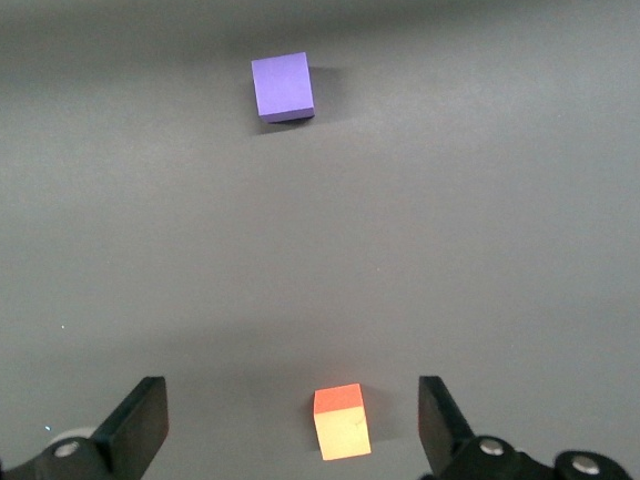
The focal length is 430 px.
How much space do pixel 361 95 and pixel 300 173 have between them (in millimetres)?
121

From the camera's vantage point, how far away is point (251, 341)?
1.880 ft

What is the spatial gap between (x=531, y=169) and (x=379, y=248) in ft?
0.697

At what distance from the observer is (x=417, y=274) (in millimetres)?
556

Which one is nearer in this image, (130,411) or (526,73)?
(130,411)

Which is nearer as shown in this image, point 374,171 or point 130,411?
point 130,411

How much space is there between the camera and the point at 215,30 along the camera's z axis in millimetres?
522

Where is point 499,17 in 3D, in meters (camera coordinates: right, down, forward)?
(0.215, -0.267, 0.513)

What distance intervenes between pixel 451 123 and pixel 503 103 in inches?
2.58

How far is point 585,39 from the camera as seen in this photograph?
51.4 centimetres

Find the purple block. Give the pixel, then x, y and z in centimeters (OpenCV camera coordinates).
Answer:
(283, 85), at (-4.1, -17.1, 47.4)

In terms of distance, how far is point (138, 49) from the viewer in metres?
0.526

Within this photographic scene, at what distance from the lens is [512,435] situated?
1.909 ft

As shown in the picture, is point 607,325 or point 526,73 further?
point 607,325

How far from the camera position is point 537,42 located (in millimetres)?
516

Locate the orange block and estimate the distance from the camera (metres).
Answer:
(342, 420), 0.525 metres

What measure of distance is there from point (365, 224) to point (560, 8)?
0.345 meters

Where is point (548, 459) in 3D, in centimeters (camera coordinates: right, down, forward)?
(31.1, 29.9, 58.5)

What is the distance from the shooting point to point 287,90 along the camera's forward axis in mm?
474
